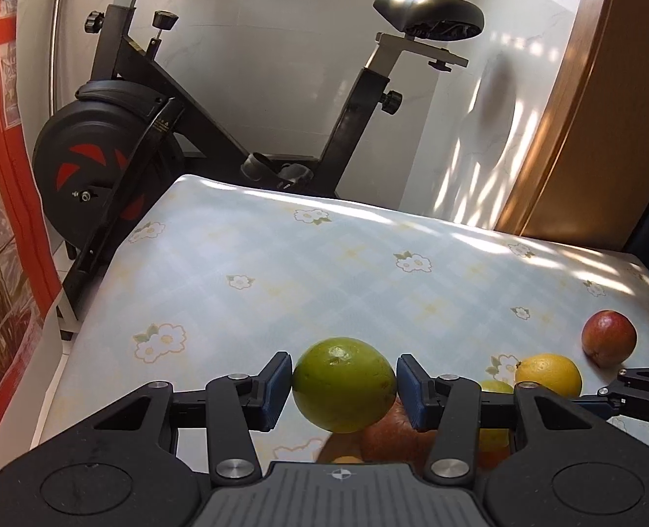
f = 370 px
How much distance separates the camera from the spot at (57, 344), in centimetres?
66.7 centimetres.
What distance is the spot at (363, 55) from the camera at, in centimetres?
89.7 centimetres.
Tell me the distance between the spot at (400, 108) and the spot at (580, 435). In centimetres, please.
108.8 centimetres.
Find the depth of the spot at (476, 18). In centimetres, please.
52.8 centimetres.
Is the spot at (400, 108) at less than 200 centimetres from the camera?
Yes.
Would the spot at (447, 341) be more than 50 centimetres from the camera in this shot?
No.
